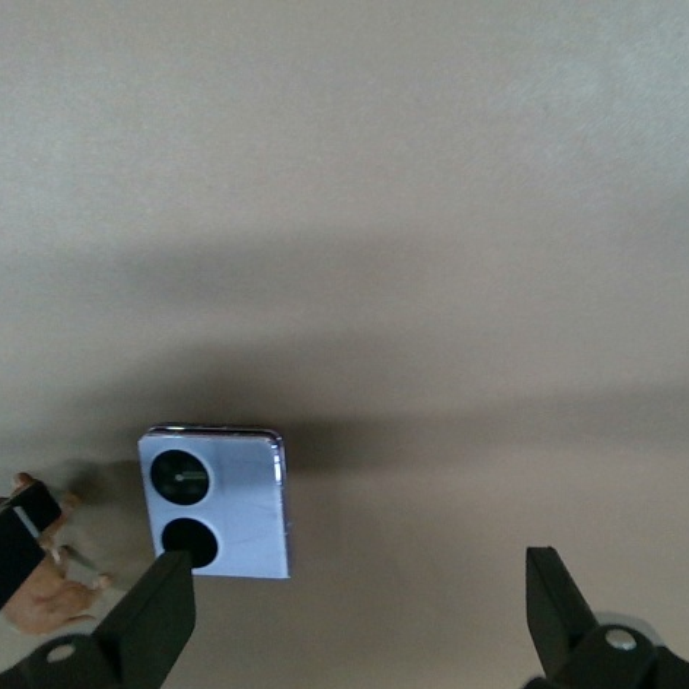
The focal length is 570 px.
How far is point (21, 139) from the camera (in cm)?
26.1
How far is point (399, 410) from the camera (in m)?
0.286
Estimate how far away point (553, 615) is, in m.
0.121
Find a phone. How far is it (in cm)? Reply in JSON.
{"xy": [213, 480], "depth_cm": 28.6}
